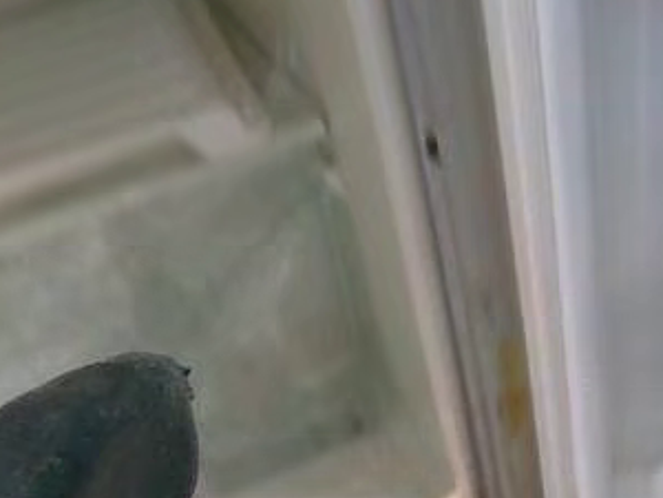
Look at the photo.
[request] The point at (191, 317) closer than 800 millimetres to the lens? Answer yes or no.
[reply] yes
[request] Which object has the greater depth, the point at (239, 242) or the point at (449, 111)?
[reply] point at (239, 242)
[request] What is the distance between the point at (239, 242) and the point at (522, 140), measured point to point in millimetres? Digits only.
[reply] 248
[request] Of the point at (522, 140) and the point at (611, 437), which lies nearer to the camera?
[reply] point at (522, 140)
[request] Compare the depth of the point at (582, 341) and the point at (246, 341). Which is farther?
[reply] point at (246, 341)
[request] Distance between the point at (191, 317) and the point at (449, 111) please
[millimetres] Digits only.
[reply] 220
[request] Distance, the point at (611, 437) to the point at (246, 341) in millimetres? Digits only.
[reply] 255
